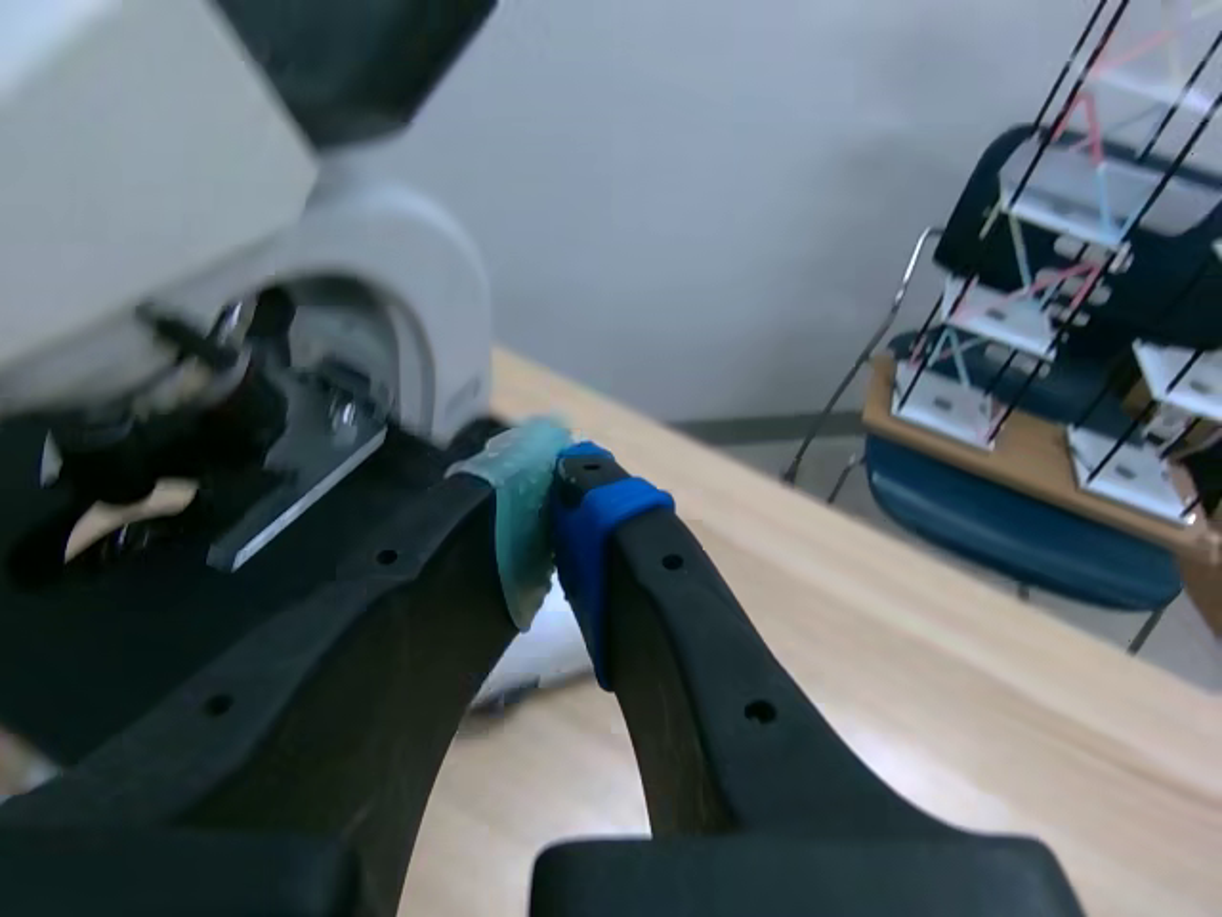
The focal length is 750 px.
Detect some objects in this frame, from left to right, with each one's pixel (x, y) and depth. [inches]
1. white object: [552, 652], 15.1 in
2. white object: [940, 404], 46.1 in
3. blue chair: [1011, 533], 41.9 in
4. white object: [1020, 323], 42.3 in
5. white object: [1066, 193], 43.9 in
6. white object: [1135, 476], 44.6 in

